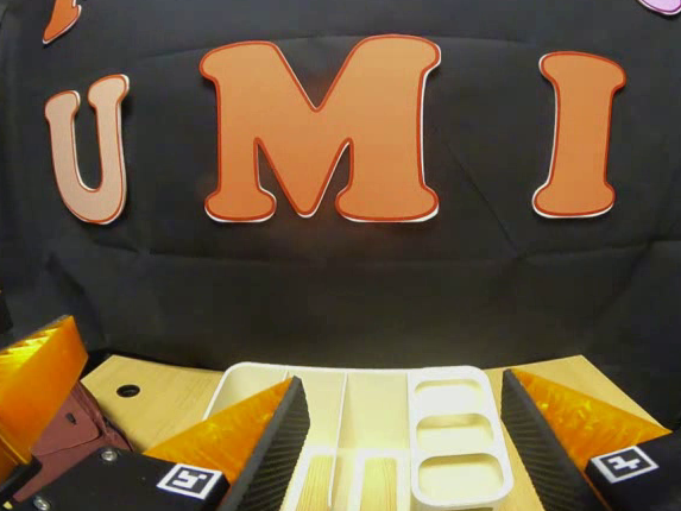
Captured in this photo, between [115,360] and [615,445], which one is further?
[115,360]

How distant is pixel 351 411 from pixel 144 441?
38.6 centimetres

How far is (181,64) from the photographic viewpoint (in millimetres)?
512

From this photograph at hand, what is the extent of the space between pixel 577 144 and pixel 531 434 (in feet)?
1.724

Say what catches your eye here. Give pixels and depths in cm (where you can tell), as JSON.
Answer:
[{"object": "table", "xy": [146, 389], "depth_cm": 71.0}, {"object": "schoolbag", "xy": [69, 442]}, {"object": "rack", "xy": [384, 448], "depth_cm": 51.2}]

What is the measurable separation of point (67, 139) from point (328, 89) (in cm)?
54.3

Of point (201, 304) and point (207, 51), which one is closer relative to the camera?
point (207, 51)

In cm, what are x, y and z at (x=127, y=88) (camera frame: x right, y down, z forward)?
(-38.1, -31.0, 53.0)

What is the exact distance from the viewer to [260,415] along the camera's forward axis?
0.127 metres

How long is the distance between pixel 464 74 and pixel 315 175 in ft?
0.880

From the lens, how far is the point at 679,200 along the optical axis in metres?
0.476

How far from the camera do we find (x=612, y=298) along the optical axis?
584 mm

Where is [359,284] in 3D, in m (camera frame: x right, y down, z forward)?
(0.030, 0.053, 0.613)

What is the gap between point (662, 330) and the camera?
576 mm

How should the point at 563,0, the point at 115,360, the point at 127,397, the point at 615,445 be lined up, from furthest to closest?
the point at 115,360 > the point at 127,397 > the point at 563,0 > the point at 615,445

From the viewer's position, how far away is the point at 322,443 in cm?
53.5

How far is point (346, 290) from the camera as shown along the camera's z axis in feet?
2.042

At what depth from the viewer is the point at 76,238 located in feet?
2.251
